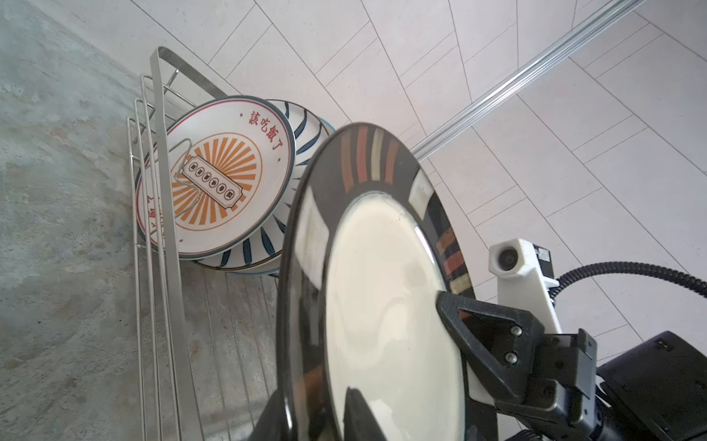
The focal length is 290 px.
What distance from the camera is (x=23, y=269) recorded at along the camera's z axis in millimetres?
183

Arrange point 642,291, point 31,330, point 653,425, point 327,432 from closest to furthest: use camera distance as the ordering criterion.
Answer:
point 327,432, point 31,330, point 653,425, point 642,291

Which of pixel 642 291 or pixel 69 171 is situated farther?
pixel 642 291

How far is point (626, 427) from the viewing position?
0.250m

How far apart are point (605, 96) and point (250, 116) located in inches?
32.48

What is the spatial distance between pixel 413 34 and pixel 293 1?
256 millimetres

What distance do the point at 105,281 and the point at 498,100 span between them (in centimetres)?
92.1

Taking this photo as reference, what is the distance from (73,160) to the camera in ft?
0.852

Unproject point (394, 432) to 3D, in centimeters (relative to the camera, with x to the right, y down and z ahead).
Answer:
(2.1, 10.6, 15.4)

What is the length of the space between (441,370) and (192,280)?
0.267 metres

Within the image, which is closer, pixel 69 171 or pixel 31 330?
pixel 31 330

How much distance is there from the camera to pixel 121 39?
403mm

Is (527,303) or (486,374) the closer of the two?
(486,374)

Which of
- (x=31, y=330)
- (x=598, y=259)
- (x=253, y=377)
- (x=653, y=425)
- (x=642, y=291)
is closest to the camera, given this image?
(x=31, y=330)

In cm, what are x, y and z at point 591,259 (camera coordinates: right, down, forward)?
(50.1, 8.2, 69.5)

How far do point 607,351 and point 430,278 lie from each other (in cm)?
62.6

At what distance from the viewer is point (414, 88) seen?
72.8 centimetres

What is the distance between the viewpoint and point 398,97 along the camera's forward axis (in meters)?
0.730

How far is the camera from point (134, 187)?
28.3cm

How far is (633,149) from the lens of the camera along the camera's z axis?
71.3 cm

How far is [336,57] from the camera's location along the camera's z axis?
0.583 m

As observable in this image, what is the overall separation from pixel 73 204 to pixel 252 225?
17.0 cm

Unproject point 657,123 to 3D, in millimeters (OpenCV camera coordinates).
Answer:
(621, -186, 709)
